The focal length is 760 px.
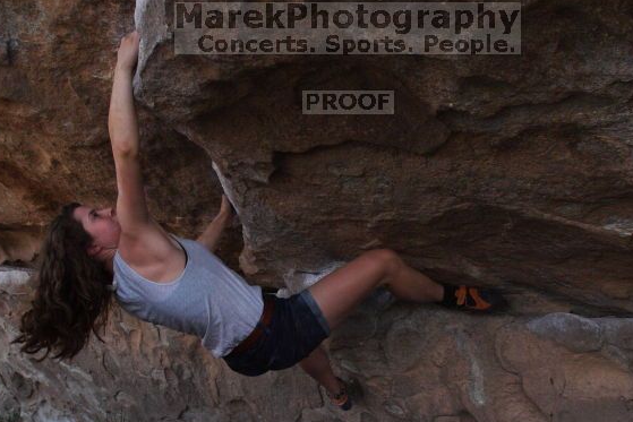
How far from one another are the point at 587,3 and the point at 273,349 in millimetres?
1613

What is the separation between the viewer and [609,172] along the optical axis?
2076 mm

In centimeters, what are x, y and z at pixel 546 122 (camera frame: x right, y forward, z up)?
(62, 204, 24)

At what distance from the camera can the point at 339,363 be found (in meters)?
3.26

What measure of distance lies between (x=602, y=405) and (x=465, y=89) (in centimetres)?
127

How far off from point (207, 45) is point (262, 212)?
862 millimetres

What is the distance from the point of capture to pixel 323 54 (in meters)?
2.07

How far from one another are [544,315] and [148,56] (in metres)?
1.62

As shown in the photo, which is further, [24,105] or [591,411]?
[24,105]

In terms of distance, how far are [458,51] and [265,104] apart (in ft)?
2.17

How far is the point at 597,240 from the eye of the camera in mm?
2324

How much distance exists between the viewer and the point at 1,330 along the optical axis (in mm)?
5266

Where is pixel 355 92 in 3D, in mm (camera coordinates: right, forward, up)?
(113, 2221, 347)

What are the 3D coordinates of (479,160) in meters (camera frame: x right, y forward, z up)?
(0.49, 2.26, 0.15)

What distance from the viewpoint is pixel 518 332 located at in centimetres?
273

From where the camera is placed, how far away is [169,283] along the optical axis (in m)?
2.70

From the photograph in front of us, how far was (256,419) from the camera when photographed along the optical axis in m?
3.77

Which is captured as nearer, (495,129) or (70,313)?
(495,129)

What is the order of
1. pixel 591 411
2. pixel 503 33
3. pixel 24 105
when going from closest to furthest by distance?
pixel 503 33 < pixel 591 411 < pixel 24 105

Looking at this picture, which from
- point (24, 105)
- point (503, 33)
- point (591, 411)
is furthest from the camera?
point (24, 105)

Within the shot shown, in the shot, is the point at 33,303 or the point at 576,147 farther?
the point at 33,303

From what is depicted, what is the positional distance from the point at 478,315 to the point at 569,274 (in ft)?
1.38

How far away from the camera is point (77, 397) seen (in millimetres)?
4817
